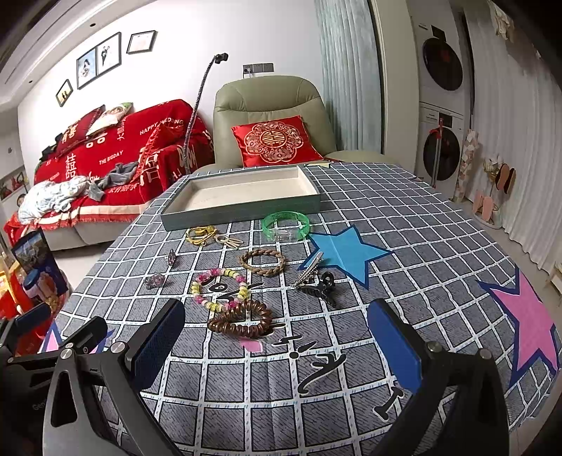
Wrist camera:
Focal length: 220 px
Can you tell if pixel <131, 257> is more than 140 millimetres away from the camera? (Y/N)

Y

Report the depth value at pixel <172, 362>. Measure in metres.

Roughly 0.162 metres.

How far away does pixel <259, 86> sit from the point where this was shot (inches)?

It's about 45.4 inches away.

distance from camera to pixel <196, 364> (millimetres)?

Maybe 161 millimetres.

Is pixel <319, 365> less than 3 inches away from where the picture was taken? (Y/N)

N

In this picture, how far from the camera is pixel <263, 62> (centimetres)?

Depth: 138.3 centimetres.

